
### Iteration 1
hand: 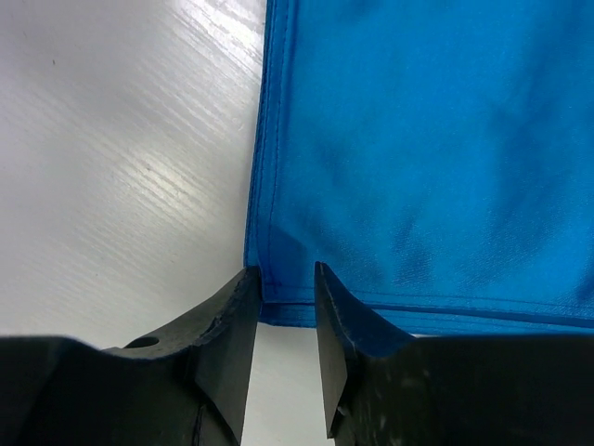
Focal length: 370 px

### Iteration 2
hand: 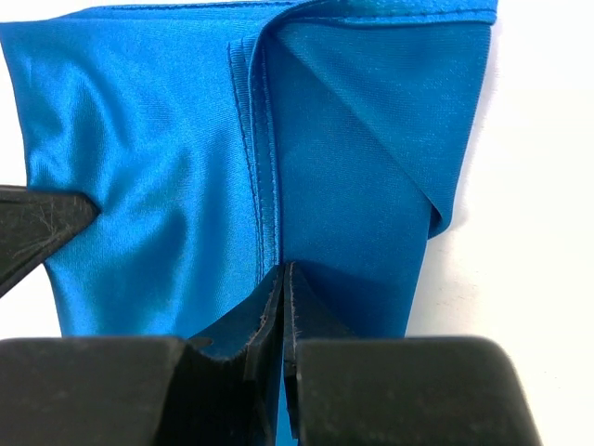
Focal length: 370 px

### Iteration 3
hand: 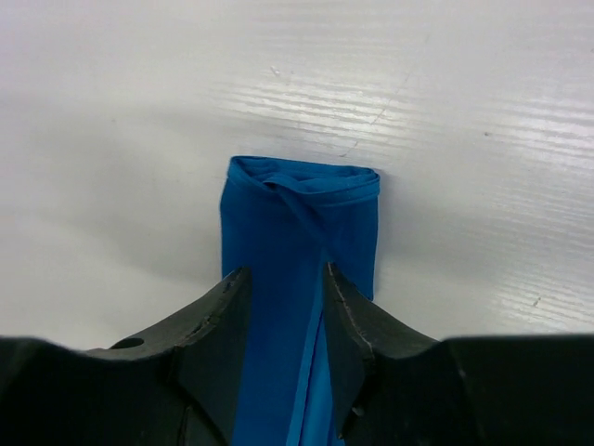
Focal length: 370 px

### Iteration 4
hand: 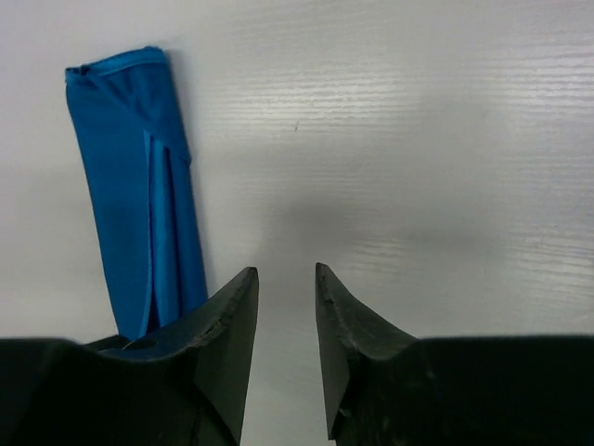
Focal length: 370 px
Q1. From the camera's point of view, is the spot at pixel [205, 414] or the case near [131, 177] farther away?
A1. The case near [131, 177], I'd say.

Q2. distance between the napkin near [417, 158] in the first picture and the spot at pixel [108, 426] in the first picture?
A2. Around 0.146 meters.

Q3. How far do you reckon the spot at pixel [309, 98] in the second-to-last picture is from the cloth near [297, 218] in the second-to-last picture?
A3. Around 0.062 meters.

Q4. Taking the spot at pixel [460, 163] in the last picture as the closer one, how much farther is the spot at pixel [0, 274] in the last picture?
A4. 0.201 meters.

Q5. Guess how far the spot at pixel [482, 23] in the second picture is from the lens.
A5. It's roughly 0.096 meters from the lens.

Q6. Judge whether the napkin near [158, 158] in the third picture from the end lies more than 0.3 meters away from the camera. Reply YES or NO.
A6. NO.

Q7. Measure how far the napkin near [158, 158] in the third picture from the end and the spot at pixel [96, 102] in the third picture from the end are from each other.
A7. It's about 0.036 meters.

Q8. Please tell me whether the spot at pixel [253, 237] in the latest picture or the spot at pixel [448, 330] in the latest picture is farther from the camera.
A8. The spot at pixel [253, 237] in the latest picture is further away.

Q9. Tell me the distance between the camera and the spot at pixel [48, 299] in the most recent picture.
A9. Depth: 0.354 meters.

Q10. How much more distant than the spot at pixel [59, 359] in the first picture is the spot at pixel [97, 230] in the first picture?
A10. 0.121 meters behind.

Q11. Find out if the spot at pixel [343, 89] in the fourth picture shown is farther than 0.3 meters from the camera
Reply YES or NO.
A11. NO.

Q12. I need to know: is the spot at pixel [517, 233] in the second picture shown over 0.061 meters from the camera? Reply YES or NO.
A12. YES.

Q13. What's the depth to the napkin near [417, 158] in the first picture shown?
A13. Looks like 0.157 meters.

